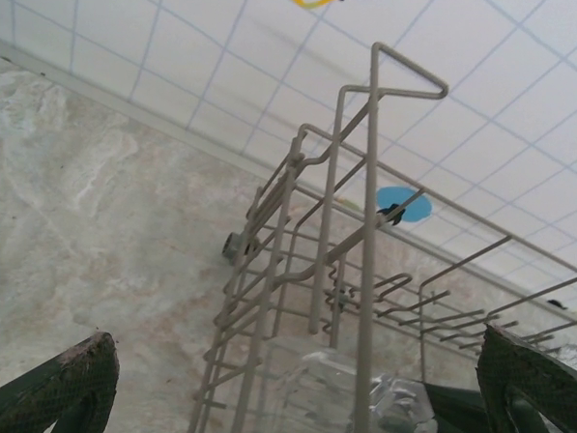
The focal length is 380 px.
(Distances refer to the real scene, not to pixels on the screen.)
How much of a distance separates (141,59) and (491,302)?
1.873 ft

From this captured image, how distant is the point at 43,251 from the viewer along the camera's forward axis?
1.034 ft

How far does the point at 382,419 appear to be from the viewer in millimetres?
196

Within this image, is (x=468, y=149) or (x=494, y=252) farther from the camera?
(x=494, y=252)

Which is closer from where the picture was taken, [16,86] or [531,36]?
[531,36]

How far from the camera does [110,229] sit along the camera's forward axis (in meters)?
0.351

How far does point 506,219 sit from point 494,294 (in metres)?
0.121

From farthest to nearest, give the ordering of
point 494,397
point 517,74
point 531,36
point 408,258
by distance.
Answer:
1. point 408,258
2. point 517,74
3. point 531,36
4. point 494,397

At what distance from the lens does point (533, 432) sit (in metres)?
0.078

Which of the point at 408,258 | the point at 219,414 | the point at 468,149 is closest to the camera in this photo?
the point at 219,414

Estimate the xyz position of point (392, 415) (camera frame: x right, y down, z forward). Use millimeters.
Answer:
(55, 105, 197)

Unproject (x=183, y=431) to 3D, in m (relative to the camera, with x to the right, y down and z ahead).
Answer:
(-0.082, 0.167, 0.292)

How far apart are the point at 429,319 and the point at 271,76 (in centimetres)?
33.8

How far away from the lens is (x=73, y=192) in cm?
35.4

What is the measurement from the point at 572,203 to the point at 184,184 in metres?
0.496

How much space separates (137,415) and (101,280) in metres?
0.113

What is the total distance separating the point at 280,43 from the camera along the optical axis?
38.6 cm

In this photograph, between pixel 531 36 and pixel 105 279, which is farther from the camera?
pixel 531 36

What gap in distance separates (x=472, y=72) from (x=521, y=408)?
0.378 m

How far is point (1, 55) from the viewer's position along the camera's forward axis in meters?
0.414

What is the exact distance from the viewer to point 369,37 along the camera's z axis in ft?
1.209

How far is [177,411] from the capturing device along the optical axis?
298mm

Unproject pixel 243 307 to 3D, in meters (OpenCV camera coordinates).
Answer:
(-0.041, 0.082, 0.340)
